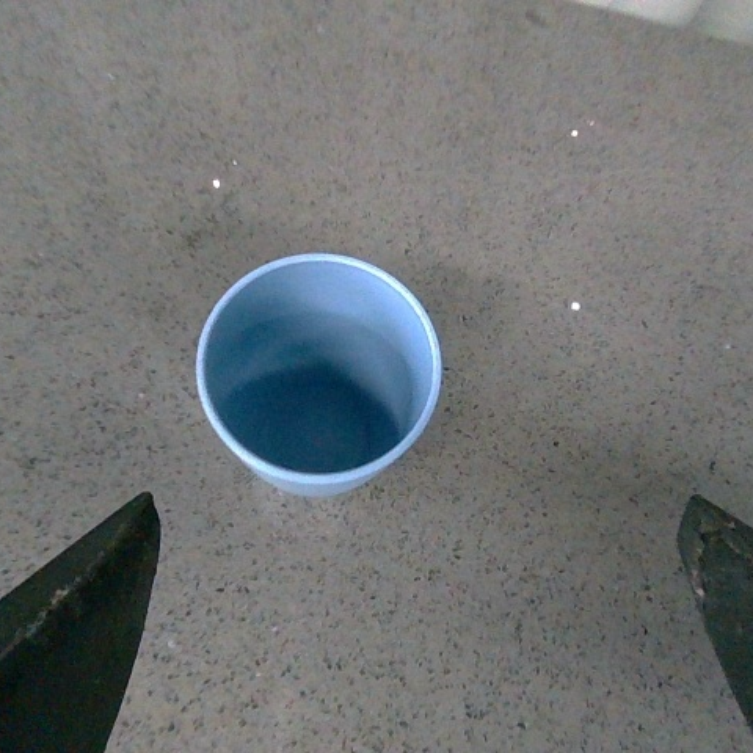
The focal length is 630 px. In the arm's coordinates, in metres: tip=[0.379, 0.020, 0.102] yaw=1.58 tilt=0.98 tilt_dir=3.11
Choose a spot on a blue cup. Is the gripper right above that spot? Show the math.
Blue cup: at (320, 353)
Spot straight below the gripper: (339, 627)
Offset right in the picture ≈ -0.014 m
Offset up in the picture ≈ 0.109 m
Picture right, in the arm's axes = (cos(yaw), sin(yaw)) = (cos(1.58), sin(1.58)) = (-0.009, 1.000)
Picture up, in the arm's axes = (-sin(yaw), cos(yaw)) = (-1.000, -0.009)
Move = offset right × picture right + offset up × picture up = -0.014 × (-0.009, 1.000) + 0.109 × (-1.000, -0.009) = (-0.109, -0.015) m
New position = tip + move = (0.379, 0.020) + (-0.109, -0.015) = (0.270, 0.005) m
Distance to move = √((-0.109)² + (-0.015)²) = 0.110 m
Lined up (within 0.02 m)? 0.110 ≥ 0.02, so no
